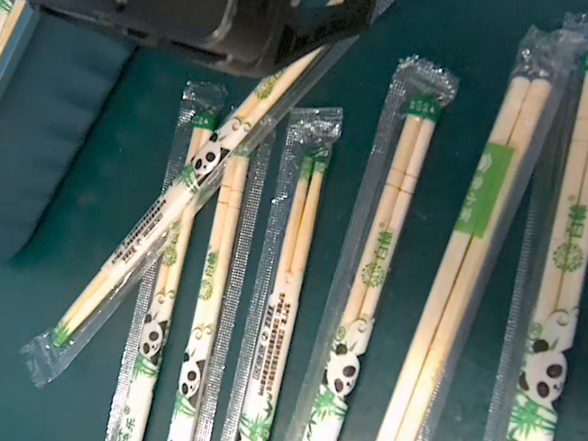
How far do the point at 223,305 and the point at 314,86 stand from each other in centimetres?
8.6

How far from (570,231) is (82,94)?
0.196 metres

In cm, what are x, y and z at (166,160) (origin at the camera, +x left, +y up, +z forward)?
(5.6, 2.4, 24.9)

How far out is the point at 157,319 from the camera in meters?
0.238

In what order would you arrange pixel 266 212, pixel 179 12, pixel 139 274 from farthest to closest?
pixel 139 274, pixel 266 212, pixel 179 12

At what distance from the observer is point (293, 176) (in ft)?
0.730

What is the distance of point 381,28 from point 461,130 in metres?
0.047

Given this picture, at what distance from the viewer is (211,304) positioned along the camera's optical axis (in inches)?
8.99

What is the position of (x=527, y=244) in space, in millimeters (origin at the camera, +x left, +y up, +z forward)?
(-70, -8, 185)

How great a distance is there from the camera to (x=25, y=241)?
269mm

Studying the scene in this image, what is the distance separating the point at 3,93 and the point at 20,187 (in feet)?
0.150

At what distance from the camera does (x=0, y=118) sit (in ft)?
0.727

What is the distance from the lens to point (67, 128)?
254mm

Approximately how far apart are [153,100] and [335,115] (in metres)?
0.088

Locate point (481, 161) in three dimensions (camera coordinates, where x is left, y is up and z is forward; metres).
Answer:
(-0.058, 0.016, 0.192)

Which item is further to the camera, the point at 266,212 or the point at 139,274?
the point at 139,274

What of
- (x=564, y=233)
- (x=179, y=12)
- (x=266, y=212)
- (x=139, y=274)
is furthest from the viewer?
(x=139, y=274)

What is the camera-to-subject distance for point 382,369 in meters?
0.198

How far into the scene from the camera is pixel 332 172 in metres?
0.216

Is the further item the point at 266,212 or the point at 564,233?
the point at 266,212

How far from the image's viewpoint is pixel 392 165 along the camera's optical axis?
206 mm

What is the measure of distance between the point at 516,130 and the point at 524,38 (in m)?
0.027

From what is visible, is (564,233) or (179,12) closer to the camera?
(179,12)
